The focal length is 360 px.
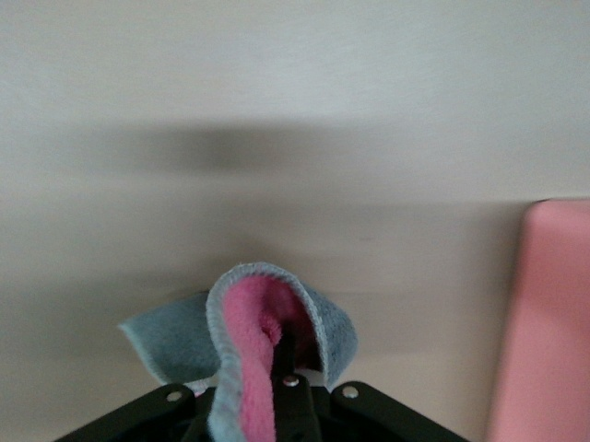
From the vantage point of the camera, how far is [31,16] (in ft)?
0.704

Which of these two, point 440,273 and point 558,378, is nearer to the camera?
point 558,378

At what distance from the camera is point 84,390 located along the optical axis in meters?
0.290

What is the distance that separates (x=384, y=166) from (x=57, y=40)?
0.727 feet

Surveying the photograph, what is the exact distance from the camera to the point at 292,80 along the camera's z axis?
0.226 meters

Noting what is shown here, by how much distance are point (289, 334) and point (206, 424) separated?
0.069m

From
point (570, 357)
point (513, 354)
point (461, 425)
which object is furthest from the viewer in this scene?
point (461, 425)

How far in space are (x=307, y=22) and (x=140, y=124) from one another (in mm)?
125

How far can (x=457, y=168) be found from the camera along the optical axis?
9.52 inches

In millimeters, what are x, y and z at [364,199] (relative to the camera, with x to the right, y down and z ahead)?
(47, -16, 248)

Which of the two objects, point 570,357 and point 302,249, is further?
point 302,249

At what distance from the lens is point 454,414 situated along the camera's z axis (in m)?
0.299

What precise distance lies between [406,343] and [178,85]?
25.0 cm

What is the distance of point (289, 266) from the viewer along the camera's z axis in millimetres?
262

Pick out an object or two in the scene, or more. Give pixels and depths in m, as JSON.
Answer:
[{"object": "pink bin", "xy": [553, 322], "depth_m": 0.208}, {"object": "cloth", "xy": [249, 336], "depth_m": 0.126}]

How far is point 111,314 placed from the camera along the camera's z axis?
0.271 metres

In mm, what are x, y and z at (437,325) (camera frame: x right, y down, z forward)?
(109, 80, 275)

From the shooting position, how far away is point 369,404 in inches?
4.06
